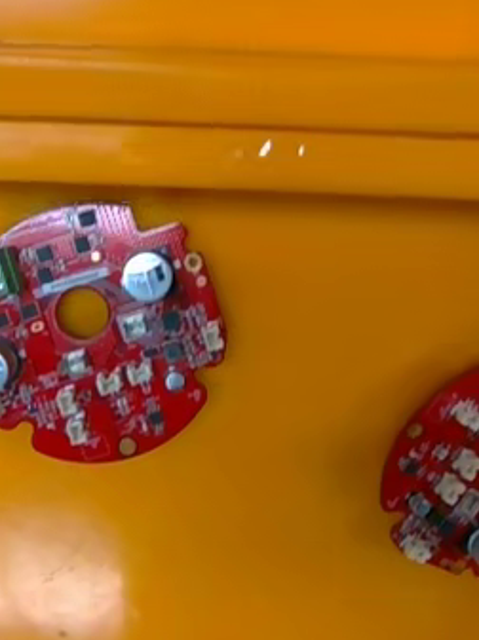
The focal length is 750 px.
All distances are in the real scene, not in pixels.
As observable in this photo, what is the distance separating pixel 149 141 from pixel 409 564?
20.9 cm

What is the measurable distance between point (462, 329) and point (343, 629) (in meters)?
0.136

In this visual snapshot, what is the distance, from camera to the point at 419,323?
0.912 ft

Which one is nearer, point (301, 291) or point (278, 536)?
point (301, 291)

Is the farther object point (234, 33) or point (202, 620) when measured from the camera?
point (202, 620)

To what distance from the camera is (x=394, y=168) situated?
197mm

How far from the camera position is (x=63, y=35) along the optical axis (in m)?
0.238

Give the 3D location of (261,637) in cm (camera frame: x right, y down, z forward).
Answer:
(0.9, 13.4, 31.3)

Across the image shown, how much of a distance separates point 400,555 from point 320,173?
0.179m

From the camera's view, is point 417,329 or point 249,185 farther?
point 417,329

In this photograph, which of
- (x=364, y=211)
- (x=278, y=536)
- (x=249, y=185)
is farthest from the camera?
(x=278, y=536)

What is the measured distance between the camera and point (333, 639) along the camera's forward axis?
0.316 metres

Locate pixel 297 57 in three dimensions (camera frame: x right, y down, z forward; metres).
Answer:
(0.018, -0.085, 0.247)

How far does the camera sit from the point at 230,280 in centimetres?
26.7

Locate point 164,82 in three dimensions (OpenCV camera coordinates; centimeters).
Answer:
(-1.9, -5.9, 18.6)

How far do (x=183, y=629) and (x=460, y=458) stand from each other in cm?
13.3

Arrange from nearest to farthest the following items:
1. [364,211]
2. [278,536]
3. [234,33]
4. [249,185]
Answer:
[249,185], [234,33], [364,211], [278,536]

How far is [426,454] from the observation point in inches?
10.95

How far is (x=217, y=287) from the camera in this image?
0.267m

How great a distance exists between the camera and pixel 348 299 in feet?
0.895

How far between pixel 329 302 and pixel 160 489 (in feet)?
0.316

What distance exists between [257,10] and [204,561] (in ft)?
0.674

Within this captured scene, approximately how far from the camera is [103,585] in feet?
0.981
